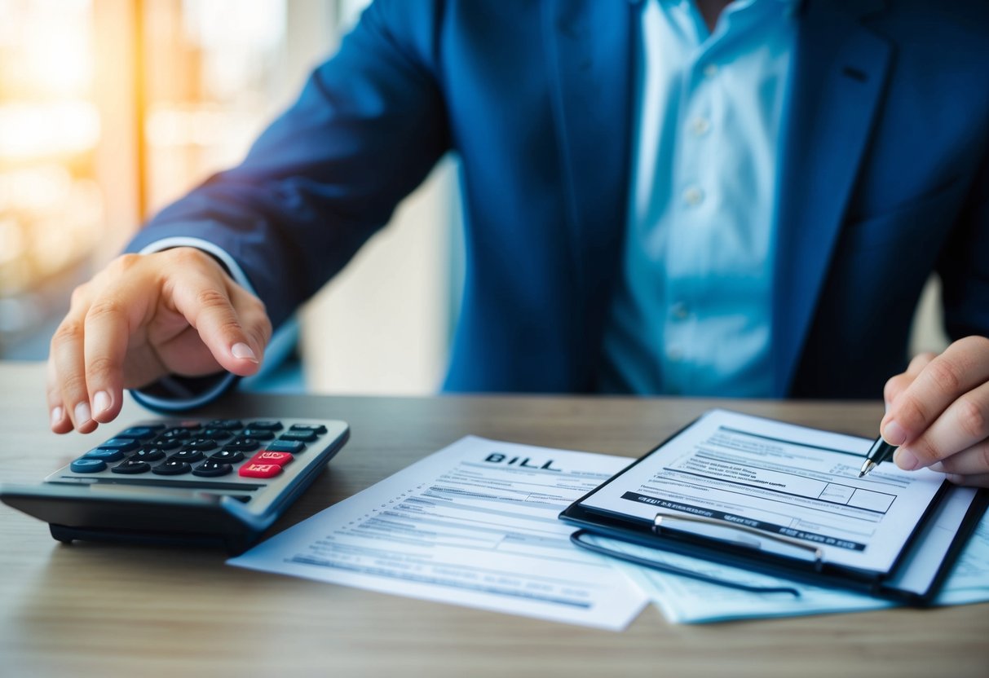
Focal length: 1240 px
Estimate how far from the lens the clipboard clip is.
60.8 centimetres.
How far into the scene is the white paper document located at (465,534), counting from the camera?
63.9 centimetres.
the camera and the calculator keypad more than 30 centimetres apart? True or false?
True.
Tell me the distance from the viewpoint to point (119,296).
75.8 centimetres.
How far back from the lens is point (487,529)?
64.5 centimetres.
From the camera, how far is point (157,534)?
62.8 centimetres.
